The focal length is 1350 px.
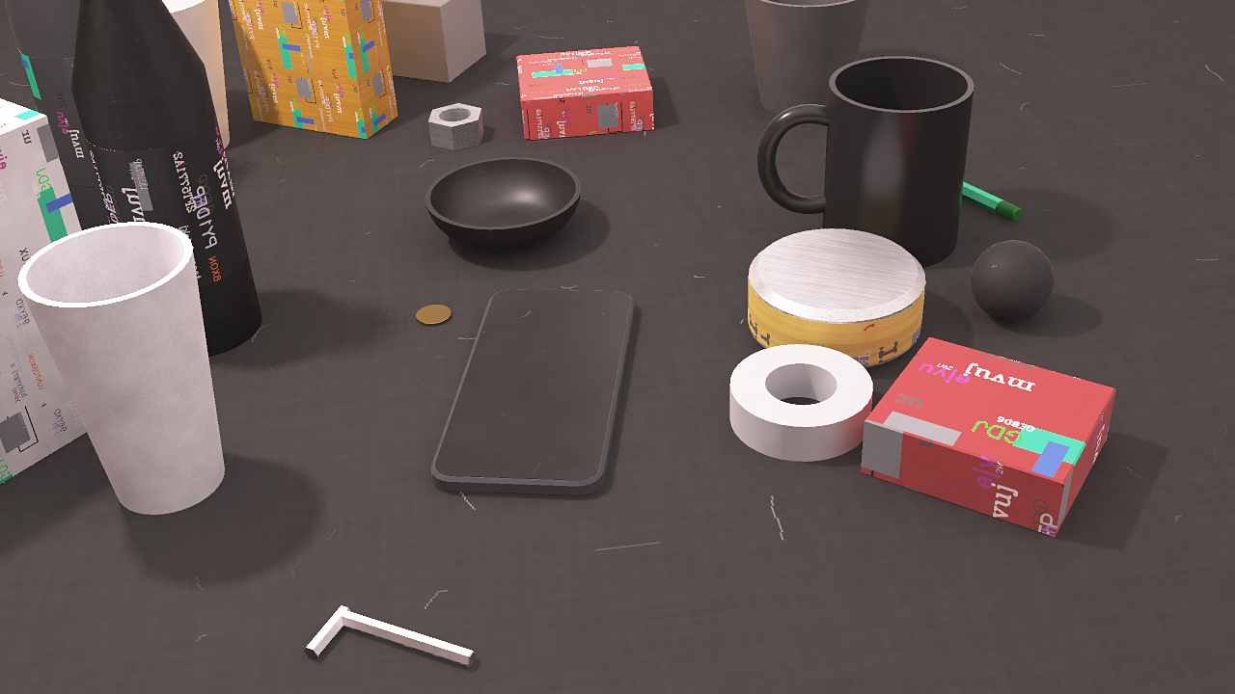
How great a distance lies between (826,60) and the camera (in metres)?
0.851

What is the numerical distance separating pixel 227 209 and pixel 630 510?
252 millimetres

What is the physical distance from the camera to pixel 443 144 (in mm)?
862

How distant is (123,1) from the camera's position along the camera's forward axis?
58.7cm

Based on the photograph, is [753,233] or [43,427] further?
[753,233]

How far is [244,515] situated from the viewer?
0.573 meters

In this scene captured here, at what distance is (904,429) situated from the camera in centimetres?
55.5

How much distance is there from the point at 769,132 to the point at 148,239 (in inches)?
12.58

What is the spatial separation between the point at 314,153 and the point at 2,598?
1.319 ft

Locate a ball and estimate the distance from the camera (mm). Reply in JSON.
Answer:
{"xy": [1012, 280], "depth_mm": 644}

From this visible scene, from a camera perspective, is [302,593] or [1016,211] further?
[1016,211]

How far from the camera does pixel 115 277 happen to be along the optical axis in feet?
1.859

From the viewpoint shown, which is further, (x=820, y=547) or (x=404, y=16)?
(x=404, y=16)

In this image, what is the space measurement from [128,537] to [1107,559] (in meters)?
0.398

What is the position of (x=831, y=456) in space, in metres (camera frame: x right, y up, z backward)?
(0.093, -0.048, -0.586)

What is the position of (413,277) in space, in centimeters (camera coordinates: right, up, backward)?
(-11.1, 3.8, -73.1)

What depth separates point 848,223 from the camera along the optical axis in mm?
712

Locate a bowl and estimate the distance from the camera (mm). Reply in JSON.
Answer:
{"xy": [504, 202], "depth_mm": 786}

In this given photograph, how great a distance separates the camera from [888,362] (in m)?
0.645
